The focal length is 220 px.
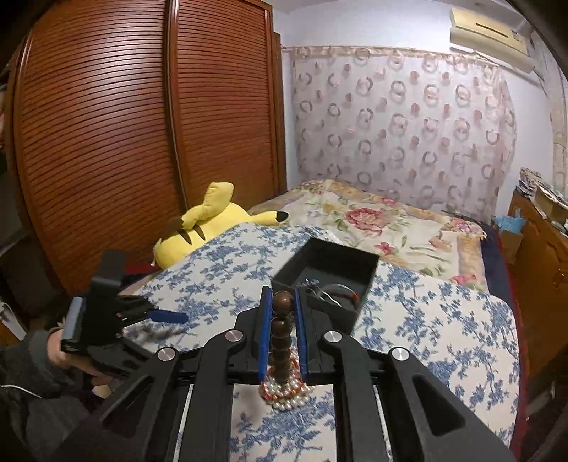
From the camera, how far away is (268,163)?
1377 mm

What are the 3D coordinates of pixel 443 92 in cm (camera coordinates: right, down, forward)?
(139.3, -127.8, 117.7)

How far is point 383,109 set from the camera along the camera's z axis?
159.6cm

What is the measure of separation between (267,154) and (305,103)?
3.677ft

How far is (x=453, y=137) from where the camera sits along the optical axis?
1323 mm

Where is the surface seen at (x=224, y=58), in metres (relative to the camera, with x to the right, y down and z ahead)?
(-0.297, -0.922, 0.802)

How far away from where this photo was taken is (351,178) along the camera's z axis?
6.946 feet

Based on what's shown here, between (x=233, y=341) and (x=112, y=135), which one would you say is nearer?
(x=233, y=341)

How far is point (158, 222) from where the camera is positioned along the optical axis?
2.878 ft

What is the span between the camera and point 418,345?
0.24 m

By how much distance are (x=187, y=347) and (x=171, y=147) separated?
2.841ft

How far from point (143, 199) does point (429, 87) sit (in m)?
2.25

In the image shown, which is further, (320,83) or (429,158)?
(320,83)

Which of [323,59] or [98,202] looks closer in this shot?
[98,202]

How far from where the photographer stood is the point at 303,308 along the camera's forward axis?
9.9 cm

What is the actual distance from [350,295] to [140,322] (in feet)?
1.18

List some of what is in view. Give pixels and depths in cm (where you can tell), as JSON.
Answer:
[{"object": "brown bead bracelet", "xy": [281, 331]}, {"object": "slatted wooden doors", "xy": [107, 142], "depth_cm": 56.0}]

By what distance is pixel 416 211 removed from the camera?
3.978 ft
